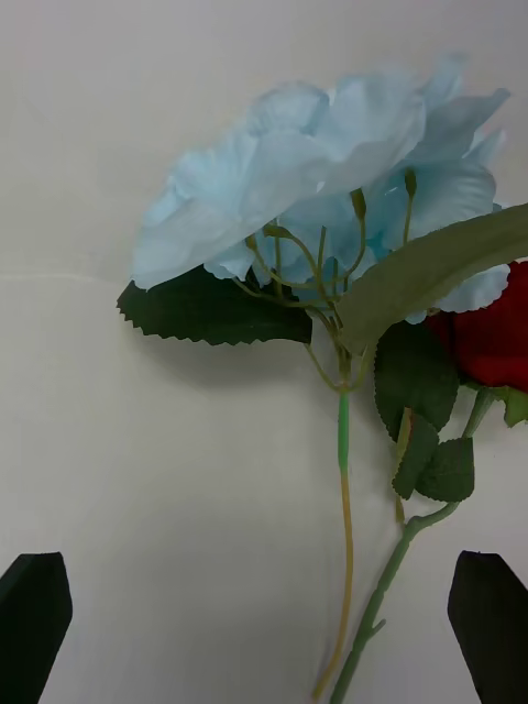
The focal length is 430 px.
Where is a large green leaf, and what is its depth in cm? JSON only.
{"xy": [197, 304], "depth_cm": 16.3}
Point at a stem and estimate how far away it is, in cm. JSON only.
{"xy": [343, 399], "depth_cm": 22.5}
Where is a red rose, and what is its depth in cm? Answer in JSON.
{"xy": [495, 343], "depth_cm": 19.4}
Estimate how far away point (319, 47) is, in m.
0.216
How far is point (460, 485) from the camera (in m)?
0.223
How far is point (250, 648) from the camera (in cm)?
21.9
